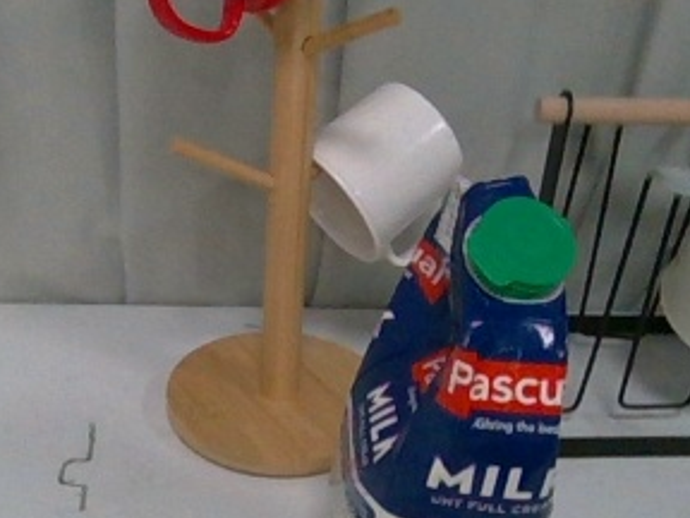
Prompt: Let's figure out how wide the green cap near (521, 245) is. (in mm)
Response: 31 mm wide.

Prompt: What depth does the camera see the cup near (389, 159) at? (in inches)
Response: It's roughly 18 in from the lens.

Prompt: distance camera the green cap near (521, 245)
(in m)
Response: I'd estimate 0.28 m.

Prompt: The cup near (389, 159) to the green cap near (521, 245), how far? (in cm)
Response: Looks like 20 cm.

